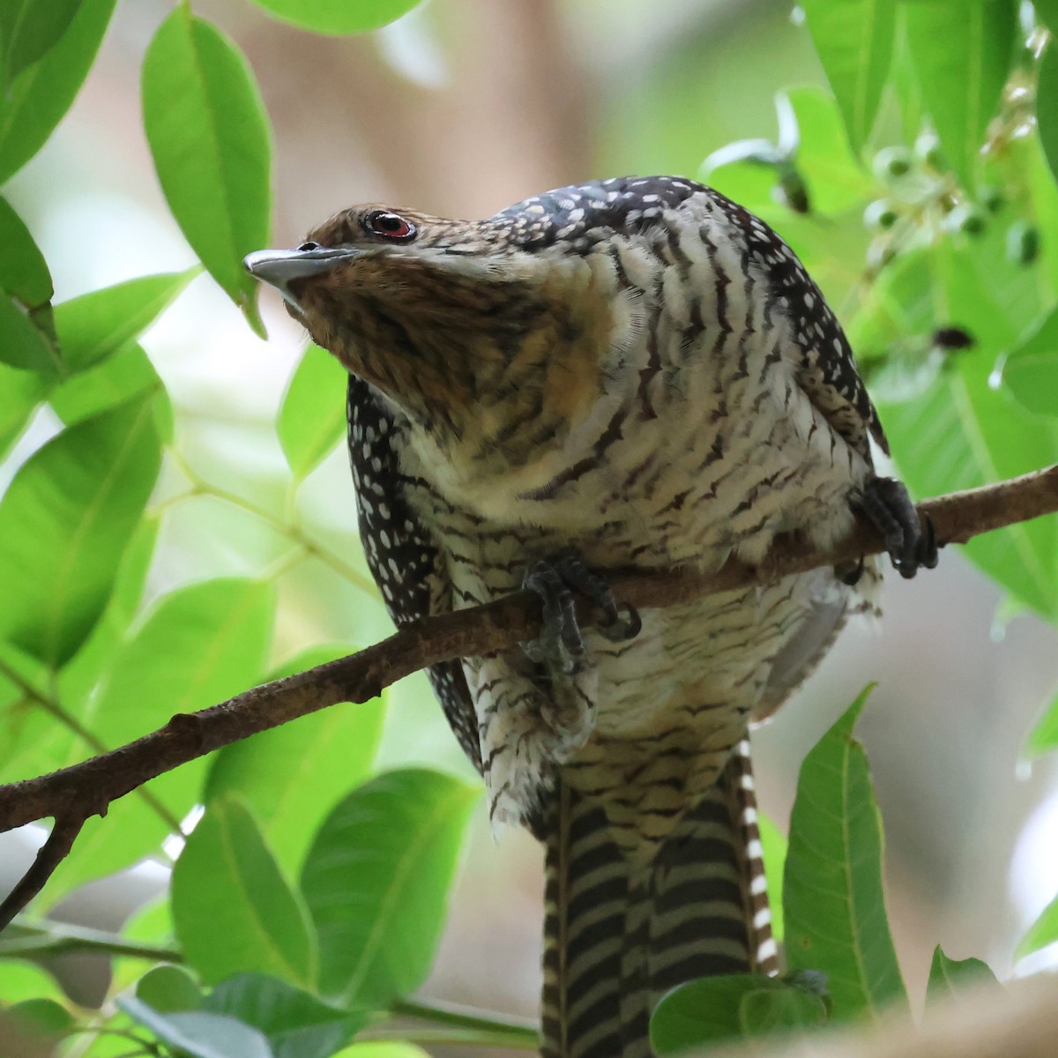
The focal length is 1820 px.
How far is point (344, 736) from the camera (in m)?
0.508
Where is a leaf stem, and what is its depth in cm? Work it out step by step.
Location: (275, 523)
Edges: (169, 450), (375, 588)
Size in the image = sqrt((375 - 169)**2 + (588 - 450)**2) = 248 px
Physical size ~ 6.8 cm
Distance = focal length * physical size / size in the image = 1820 * 6.8 / 248 = 49.9 cm
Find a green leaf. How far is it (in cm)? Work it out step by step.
Location: (840, 878)
Edges: (846, 710), (850, 1015)
Size in the image = sqrt((850 - 846)**2 + (1015 - 710)**2) = 305 px
Physical size ~ 6.7 cm
Distance = focal length * physical size / size in the image = 1820 * 6.7 / 305 = 40.0 cm
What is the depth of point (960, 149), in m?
0.448
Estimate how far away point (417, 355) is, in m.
0.439
